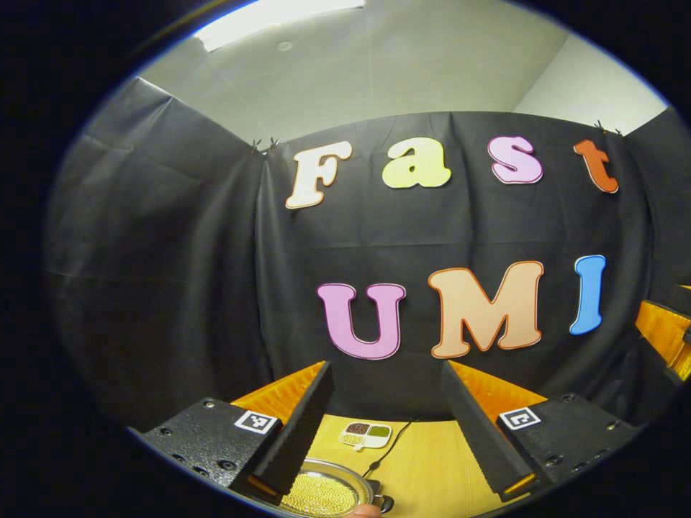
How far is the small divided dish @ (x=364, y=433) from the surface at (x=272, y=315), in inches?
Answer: 23.2 in
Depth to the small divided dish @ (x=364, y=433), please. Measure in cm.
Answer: 54.9 cm
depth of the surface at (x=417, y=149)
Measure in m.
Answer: 0.690 m
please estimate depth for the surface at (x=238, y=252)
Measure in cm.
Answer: 82.3 cm
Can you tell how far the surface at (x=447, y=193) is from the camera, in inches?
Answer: 24.6 in
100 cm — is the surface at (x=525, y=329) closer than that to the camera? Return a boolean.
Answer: true
